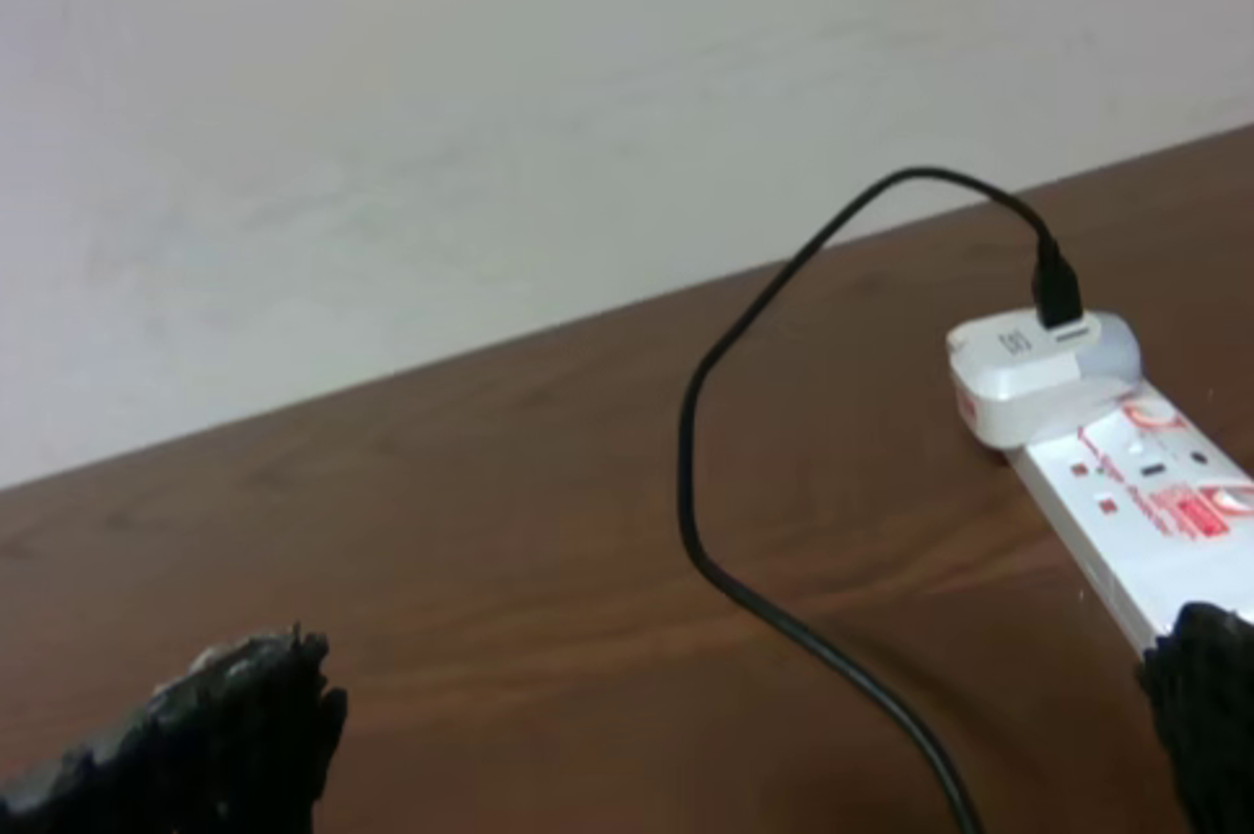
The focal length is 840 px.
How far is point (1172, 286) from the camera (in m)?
0.420
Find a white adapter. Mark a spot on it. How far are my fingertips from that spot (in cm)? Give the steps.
Where the fingertips would meet: pixel (715, 701), depth: about 9.5 cm
White adapter: pixel (1177, 534), depth: about 26.7 cm
Ahead = object depth - fingertip depth = 26.7 - 9.5 = 17.2 cm
Right of the fingertips: about 14.7 cm
Down from the fingertips: about 1.1 cm
Straight-line distance = sqrt(ahead^2 + right^2 + down^2) = sqrt(17.2^2 + 14.7^2 + 1.1^2) = 22.7 cm
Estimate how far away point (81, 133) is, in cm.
53.8
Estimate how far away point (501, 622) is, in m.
0.359
